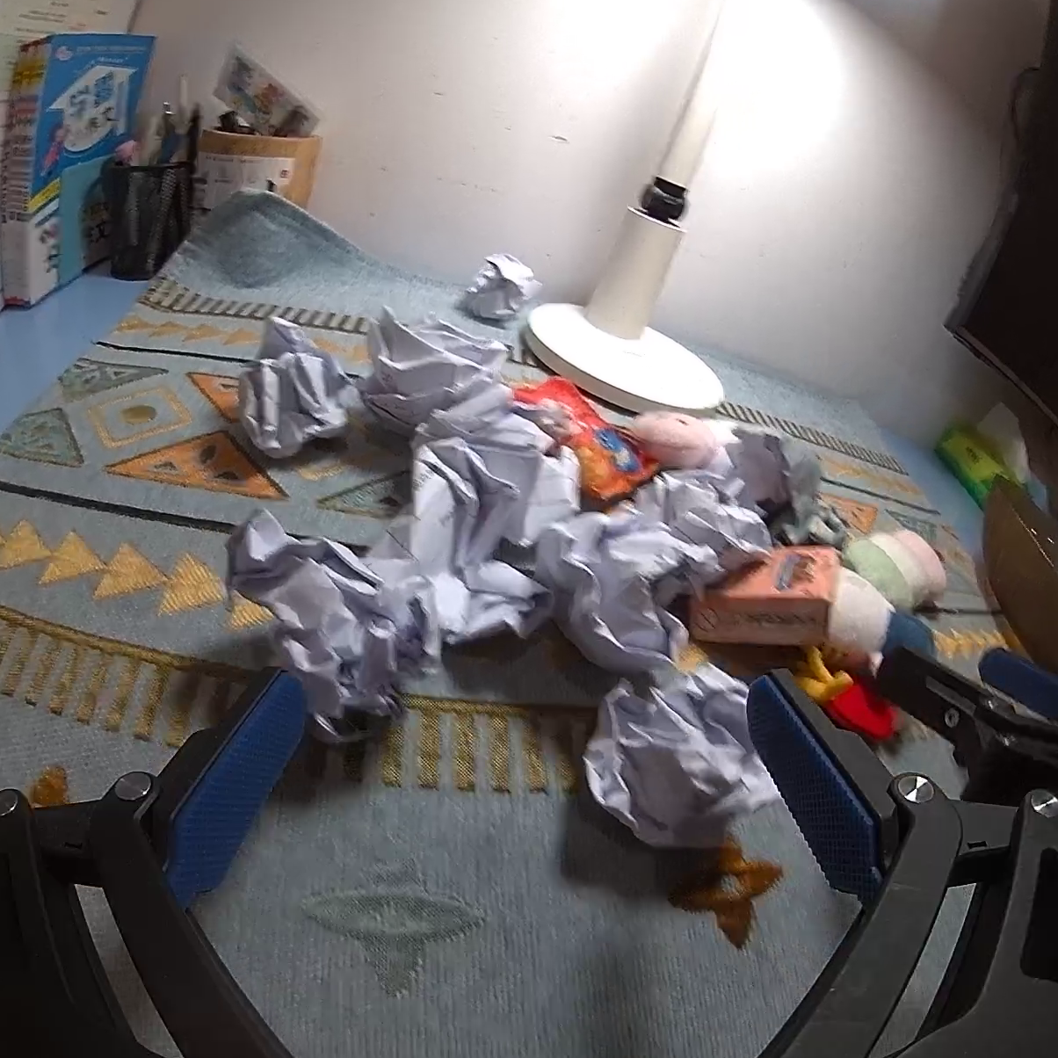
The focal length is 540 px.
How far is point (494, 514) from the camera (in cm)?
17.6
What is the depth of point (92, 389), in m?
0.214
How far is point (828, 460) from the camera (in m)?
0.372
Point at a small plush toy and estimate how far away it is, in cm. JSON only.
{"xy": [676, 440], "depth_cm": 25.5}
